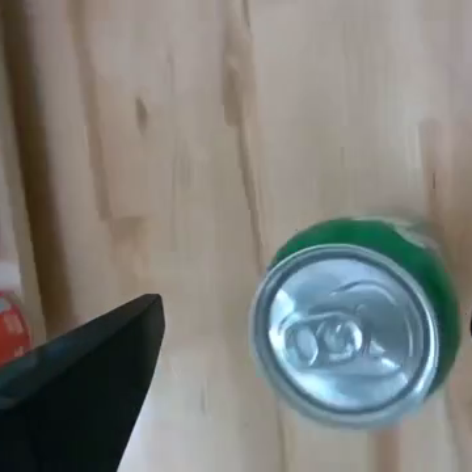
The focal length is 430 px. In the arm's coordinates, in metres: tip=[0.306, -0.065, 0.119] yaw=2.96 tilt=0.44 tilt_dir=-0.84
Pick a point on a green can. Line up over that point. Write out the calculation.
Green can: at (355, 327)
Where the gripper would land: (329, 305)
Offset right in the image ≈ 0.007 m
Offset up in the image ≈ -0.006 m
Image right, in the arm's axes = (cos(yaw), sin(yaw)) = (cos(2.96), sin(2.96)) = (-0.984, 0.181)
Image up, in the arm's axes = (-sin(yaw), cos(yaw)) = (-0.181, -0.984)
Move = offset right × image right + offset up × image up = 0.007 × (-0.984, 0.181) + (-0.006) × (-0.181, -0.984) = (-0.006, 0.007) m
Target = tip + move = (0.306, -0.065) + (-0.006, 0.007) = (0.300, -0.058) m
Length of the move = √((-0.006)² + 0.007²) = 0.009 m
Lined up to begin with (within 0.02 m)? 0.009 < 0.02, so yes
